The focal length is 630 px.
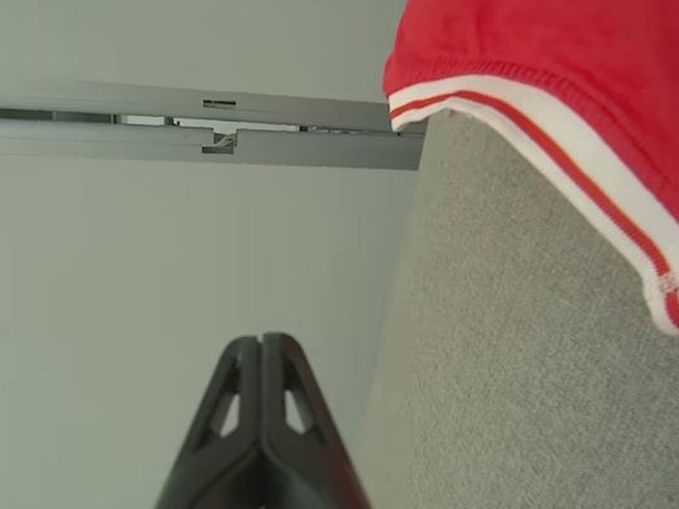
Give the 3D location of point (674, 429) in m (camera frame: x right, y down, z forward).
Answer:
(0.082, 0.044, 0.164)

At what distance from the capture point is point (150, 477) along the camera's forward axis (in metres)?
0.80

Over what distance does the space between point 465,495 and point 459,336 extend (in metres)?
0.07

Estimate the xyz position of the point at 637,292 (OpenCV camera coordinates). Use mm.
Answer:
(79, 11, 180)

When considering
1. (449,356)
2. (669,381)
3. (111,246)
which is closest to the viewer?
(669,381)

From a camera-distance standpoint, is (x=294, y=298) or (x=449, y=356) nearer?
(x=449, y=356)

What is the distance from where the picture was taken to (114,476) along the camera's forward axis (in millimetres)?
781

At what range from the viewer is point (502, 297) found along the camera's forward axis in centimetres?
24.3

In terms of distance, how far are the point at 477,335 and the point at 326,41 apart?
46.3 centimetres

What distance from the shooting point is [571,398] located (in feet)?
0.66

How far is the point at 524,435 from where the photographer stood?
22.0 cm

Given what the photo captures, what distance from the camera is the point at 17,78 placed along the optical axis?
1.919 feet

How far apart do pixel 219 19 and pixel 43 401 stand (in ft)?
1.61

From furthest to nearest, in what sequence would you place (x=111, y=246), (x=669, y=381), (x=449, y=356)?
(x=111, y=246) → (x=449, y=356) → (x=669, y=381)

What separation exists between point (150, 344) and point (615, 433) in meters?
0.62

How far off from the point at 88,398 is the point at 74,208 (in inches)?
9.75

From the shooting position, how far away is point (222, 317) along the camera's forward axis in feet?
2.40

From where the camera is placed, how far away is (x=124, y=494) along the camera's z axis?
79.5 centimetres

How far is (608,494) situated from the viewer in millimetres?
182

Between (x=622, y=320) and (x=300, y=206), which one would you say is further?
(x=300, y=206)

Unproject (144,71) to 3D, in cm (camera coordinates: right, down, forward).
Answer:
(-19.2, -18.2, 61.3)

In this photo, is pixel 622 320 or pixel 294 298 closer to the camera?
pixel 622 320

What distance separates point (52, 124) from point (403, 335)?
460mm
